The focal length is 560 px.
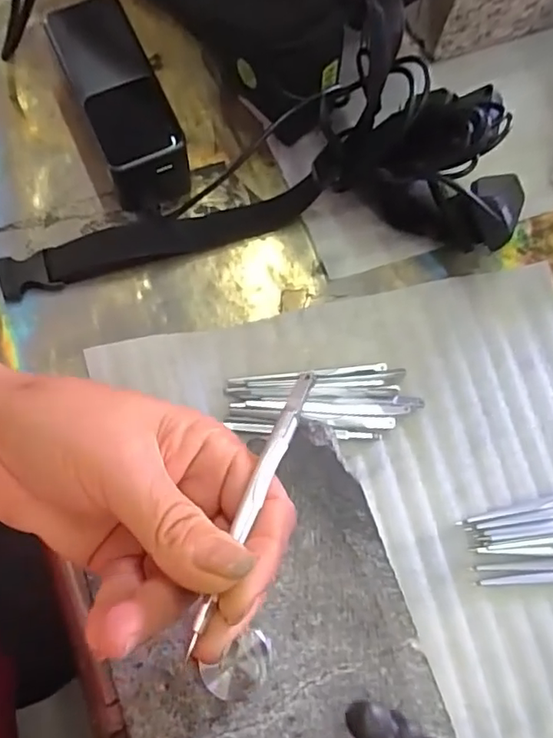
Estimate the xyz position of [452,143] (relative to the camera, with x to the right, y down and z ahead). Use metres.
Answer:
(0.098, -0.123, 0.338)

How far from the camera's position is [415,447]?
0.36m

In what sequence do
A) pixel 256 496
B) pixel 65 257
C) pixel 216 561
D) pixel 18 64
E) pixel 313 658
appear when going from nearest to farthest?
pixel 216 561, pixel 256 496, pixel 313 658, pixel 65 257, pixel 18 64

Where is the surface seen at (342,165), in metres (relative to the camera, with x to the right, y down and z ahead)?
(0.040, -0.124, 0.375)

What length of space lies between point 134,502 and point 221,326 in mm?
224

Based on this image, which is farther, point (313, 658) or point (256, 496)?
point (313, 658)

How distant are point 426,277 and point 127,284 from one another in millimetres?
206

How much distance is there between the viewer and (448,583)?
333 millimetres

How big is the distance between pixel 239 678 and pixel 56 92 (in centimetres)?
41.0

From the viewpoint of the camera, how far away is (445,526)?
1.129 ft

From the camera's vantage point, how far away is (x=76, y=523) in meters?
0.20

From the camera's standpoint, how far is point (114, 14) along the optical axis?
0.39 m

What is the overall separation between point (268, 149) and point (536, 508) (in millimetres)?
303

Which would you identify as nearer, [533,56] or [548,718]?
[548,718]

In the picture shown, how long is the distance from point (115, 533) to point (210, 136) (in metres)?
0.32

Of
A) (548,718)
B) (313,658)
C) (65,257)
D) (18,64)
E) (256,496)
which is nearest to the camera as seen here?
(256,496)

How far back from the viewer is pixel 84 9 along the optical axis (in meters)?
0.39

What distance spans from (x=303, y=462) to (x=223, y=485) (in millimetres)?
111

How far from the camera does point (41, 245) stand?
388 mm

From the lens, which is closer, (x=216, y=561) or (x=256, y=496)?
(x=216, y=561)

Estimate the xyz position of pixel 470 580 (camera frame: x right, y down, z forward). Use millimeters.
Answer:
(117, 132, 335)

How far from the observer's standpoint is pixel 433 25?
430mm

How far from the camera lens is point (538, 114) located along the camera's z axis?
0.45 m
